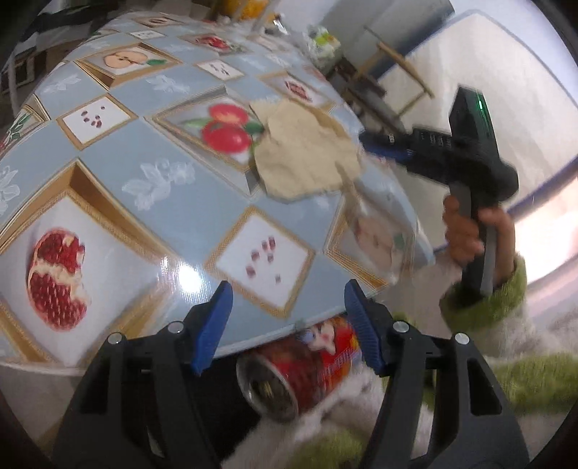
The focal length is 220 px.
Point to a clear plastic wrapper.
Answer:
(386, 235)

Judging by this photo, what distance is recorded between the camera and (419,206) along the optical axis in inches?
55.37

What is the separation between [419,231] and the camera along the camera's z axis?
0.31 m

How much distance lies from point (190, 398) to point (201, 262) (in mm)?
98

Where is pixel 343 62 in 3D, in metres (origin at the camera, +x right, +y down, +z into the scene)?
(0.370, -1.155, 1.180)

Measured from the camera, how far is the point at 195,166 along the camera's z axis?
0.16 meters

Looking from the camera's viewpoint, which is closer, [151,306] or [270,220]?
[151,306]

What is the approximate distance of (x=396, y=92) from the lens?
1410 millimetres

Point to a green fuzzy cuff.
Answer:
(485, 303)

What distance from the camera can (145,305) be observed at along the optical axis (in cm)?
10.1

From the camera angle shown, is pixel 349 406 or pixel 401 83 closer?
pixel 349 406

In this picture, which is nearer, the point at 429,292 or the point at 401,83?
the point at 429,292

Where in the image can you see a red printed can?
(299, 371)

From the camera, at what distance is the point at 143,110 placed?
0.512 ft

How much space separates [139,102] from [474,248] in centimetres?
36.5

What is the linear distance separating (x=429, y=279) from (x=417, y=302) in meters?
0.31

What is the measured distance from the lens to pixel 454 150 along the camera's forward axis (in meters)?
0.14

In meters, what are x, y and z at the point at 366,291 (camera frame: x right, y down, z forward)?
(0.074, 0.060, 0.198)

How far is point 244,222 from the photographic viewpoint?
164mm

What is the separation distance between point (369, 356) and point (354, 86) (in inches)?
45.35
